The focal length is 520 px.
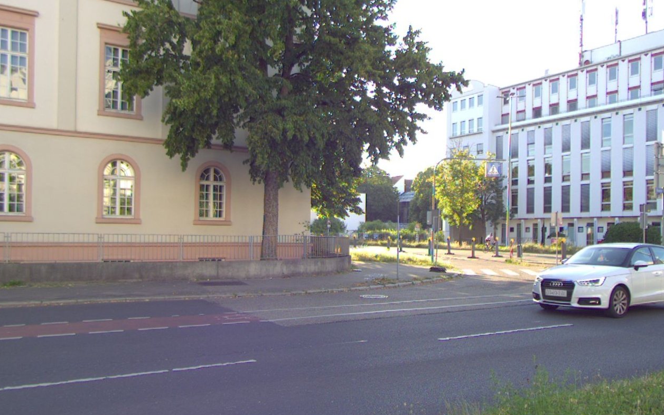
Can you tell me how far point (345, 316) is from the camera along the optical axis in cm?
962

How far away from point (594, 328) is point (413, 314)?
9.96 ft

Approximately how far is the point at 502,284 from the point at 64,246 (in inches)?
592

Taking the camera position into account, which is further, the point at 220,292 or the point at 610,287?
the point at 220,292

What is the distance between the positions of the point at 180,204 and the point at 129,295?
818cm

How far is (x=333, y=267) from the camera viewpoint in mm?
20359

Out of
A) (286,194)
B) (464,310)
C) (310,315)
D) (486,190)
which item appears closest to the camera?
(310,315)

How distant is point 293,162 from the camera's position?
16817 millimetres

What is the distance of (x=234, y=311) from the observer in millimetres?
10014

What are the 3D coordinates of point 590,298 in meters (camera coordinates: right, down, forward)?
(5.13, 1.75, 10.30)

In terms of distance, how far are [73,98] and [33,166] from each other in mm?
2677

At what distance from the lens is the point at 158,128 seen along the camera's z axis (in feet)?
65.6

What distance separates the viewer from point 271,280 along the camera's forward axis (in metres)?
16.0

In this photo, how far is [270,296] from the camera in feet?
42.6

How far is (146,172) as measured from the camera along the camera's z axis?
19705 millimetres

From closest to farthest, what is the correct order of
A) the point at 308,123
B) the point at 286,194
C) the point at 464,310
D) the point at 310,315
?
the point at 310,315 < the point at 464,310 < the point at 308,123 < the point at 286,194

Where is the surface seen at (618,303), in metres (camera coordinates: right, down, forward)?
(5.70, 1.84, 10.33)

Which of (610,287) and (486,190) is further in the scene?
(486,190)

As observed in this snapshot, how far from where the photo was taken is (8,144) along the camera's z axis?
1750cm

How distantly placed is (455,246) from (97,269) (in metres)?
38.1

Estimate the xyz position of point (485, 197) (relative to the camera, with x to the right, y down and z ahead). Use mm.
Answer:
(21222, -1282, 72104)

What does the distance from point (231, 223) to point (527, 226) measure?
5657cm

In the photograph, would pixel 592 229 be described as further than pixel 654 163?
Yes
